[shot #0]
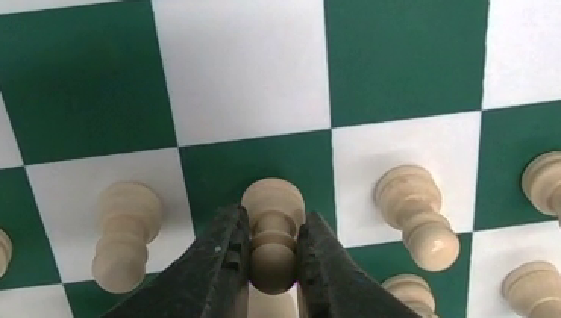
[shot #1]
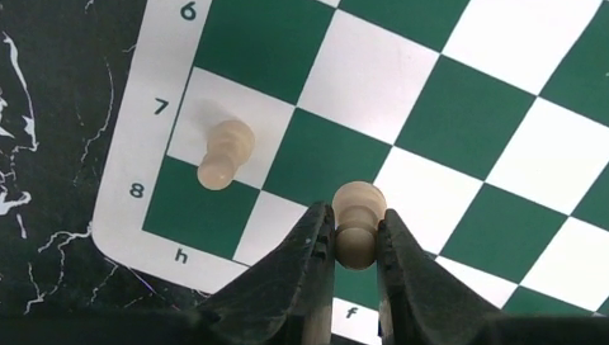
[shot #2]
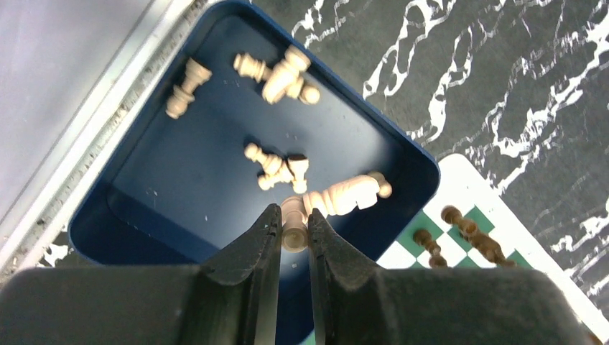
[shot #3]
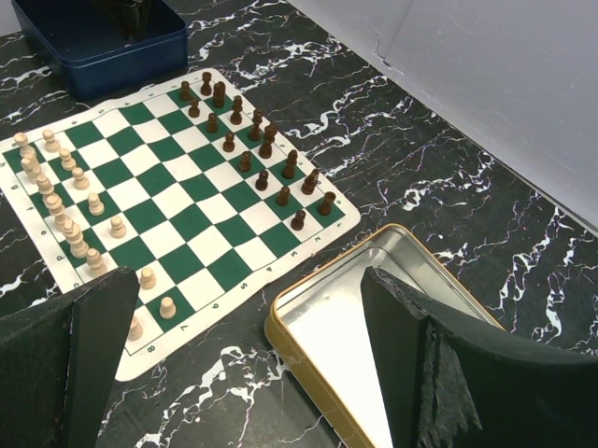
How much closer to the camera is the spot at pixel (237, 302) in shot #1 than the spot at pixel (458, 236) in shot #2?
20.9 centimeters

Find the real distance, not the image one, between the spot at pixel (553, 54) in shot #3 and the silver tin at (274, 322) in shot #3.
50.2 centimeters

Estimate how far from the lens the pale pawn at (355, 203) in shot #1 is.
14.9 centimeters

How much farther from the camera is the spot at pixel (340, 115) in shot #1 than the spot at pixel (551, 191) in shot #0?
2.9 centimeters

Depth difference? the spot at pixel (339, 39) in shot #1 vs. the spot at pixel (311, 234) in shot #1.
5.9 centimeters

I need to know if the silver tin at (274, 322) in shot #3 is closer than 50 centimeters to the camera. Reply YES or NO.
YES

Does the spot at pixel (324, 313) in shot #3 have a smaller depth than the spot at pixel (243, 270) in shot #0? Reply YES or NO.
NO

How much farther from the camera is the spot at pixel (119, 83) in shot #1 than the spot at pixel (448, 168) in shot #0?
2.9 centimeters

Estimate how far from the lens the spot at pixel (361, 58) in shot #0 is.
14.9 centimeters

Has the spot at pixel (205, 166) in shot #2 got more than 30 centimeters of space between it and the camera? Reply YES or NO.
NO

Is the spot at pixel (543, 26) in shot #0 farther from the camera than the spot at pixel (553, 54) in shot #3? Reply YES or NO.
NO

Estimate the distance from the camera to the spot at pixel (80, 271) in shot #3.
39.7 centimeters

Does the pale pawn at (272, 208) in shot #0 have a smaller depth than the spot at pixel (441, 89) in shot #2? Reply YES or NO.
YES

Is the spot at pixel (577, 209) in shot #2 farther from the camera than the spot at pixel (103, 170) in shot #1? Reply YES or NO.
YES

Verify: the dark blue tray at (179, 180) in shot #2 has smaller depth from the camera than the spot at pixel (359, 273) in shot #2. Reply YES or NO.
NO

